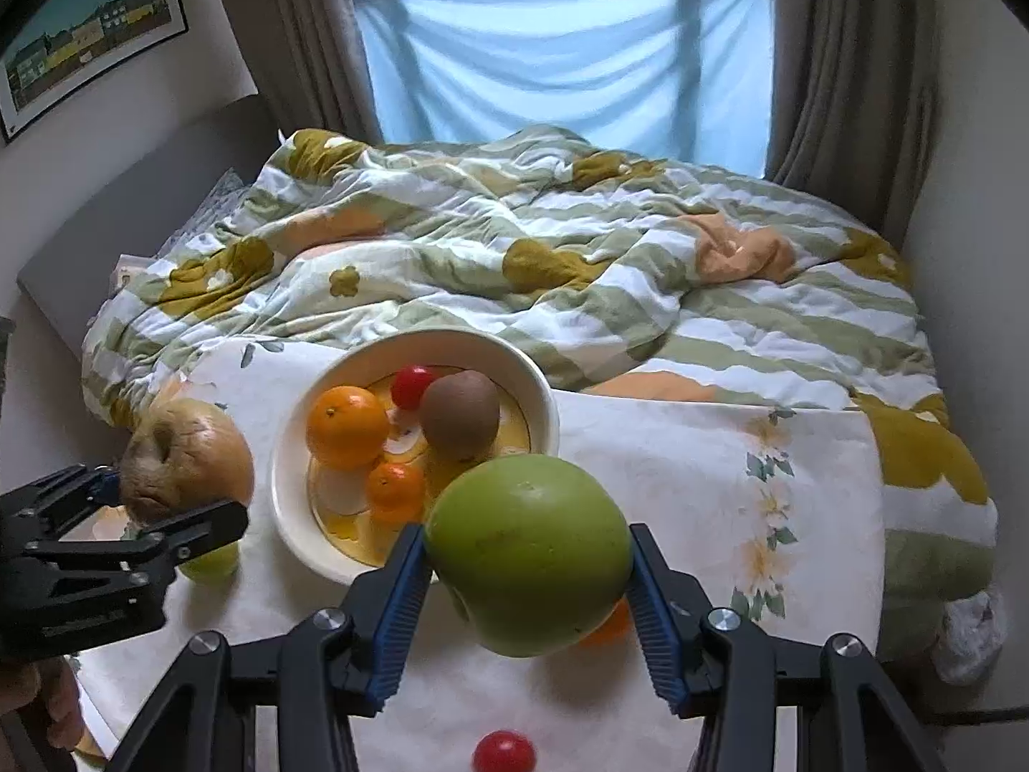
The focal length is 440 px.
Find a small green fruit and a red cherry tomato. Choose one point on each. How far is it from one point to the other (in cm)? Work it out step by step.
Small green fruit: pixel (211, 565), depth ~ 23.2 cm
Red cherry tomato: pixel (410, 384), depth ~ 30.6 cm
Offset in the image plane ~ 18.1 cm
Depth offset = 30.6 - 23.2 = 7.4 cm
Straight-line distance = sqrt(offset in the image plane**2 + depth offset**2) = sqrt(18.1**2 + 7.4**2) = 19.6 cm
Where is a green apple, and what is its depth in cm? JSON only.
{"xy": [529, 553], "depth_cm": 8.8}
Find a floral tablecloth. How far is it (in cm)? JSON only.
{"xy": [701, 477], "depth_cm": 26.8}
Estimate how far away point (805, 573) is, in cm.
21.6
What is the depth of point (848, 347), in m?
0.539
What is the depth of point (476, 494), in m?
0.097
